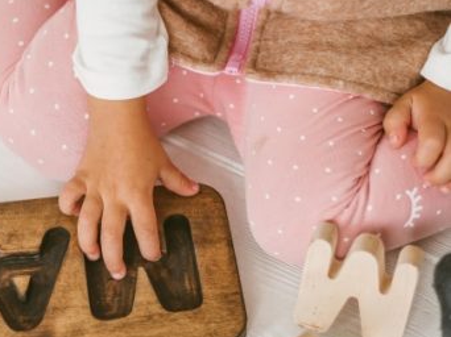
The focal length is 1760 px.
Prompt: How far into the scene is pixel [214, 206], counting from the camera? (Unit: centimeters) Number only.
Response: 104

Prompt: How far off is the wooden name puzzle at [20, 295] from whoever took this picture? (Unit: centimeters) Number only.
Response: 101

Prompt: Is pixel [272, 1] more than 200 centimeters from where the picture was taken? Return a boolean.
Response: false

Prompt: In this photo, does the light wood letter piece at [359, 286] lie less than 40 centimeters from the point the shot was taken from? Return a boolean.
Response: false

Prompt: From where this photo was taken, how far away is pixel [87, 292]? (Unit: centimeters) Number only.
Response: 101

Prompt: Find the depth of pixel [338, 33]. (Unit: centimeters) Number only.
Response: 101

